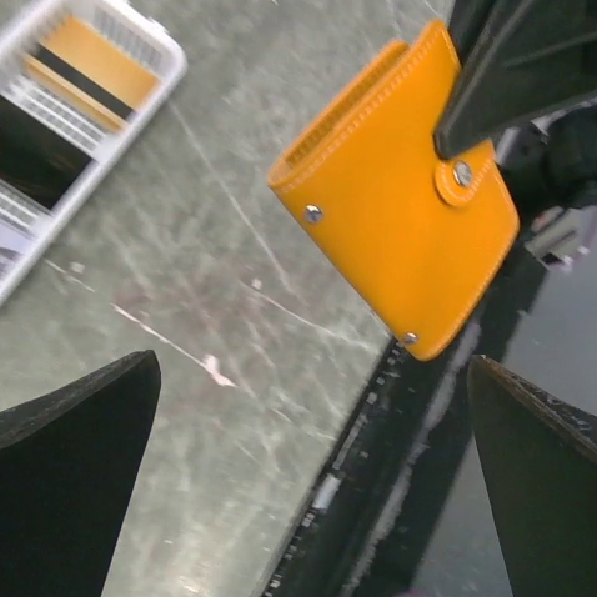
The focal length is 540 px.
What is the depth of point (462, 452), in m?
0.52
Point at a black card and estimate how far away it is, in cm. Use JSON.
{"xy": [5, 140], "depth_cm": 39.0}
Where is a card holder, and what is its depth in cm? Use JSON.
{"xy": [406, 212], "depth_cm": 19.2}
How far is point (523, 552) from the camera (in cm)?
10.5
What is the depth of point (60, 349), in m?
0.40
